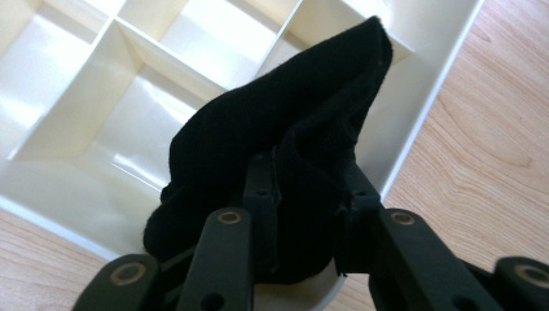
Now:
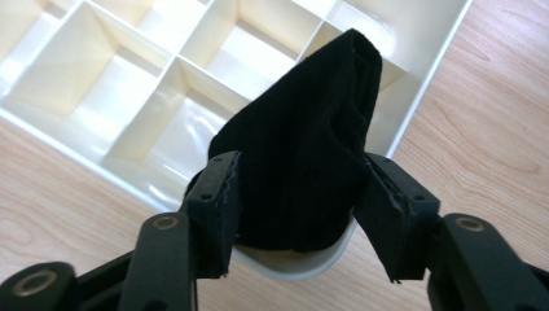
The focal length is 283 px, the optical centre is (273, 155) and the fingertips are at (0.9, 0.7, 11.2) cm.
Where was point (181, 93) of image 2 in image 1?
[130, 70]
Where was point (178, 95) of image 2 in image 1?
[124, 71]
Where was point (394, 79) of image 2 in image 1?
[398, 59]
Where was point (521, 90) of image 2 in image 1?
[519, 76]
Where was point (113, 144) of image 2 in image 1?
[24, 141]
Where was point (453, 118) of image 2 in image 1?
[450, 107]
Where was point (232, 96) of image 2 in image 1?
[197, 78]
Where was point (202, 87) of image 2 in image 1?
[157, 64]
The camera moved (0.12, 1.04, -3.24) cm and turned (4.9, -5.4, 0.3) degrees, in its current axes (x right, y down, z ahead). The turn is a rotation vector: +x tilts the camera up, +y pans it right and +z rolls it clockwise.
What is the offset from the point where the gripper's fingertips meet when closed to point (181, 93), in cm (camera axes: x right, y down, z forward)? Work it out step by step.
Same point in image 1: (130, 70)
Lens distortion: small
Corrected for the turn = (130, 70) rotated by (-4.9, 5.4, -0.3) degrees = (164, 99)
Parallax in x = 164 - 181 = -17 px
Pixels from centre = 164 - 273 = -109 px
Depth = (focal length * move right - pixels from centre * move ahead) / parallax = (283 * 0.12 - (-109) * (-3.24)) / (-17) = (33.96 - 353.16) / (-17) = -319.2 / (-17) = 18.8 cm
Right of the camera = (x - centre x) * depth / focal length = (181 - 273) * 18.8 / 283 = -6.1 cm
Down from the camera = (y - centre y) * depth / focal length = (93 - 155) * 18.8 / 283 = -4.1 cm
Offset = (right, down, depth) - fingertips = (-6.1, -4.1, 18.8) - (0.9, 0.7, 11.2) = (-7.0, -4.8, 7.6) cm
Is that point where the fingertips would close? no
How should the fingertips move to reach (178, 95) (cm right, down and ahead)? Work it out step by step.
Same point in image 1: (124, 71)
Lens distortion: small
Corrected for the turn = (124, 71) rotated by (-4.9, 5.4, -0.3) degrees = (159, 100)
Parallax in x = 159 - 178 = -19 px
Pixels from centre = 159 - 273 = -114 px
Depth = (focal length * move right - pixels from centre * move ahead) / parallax = (283 * 0.12 - (-114) * (-3.24)) / (-19) = (33.96 - 369.36) / (-19) = -335.4 / (-19) = 17.7 cm
Right of the camera = (x - centre x) * depth / focal length = (178 - 273) * 17.7 / 283 = -5.9 cm
Down from the camera = (y - centre y) * depth / focal length = (95 - 155) * 17.7 / 283 = -3.8 cm
Offset = (right, down, depth) - fingertips = (-5.9, -3.8, 17.7) - (0.9, 0.7, 11.2) = (-6.8, -4.5, 6.5) cm
Is that point where the fingertips would close? no
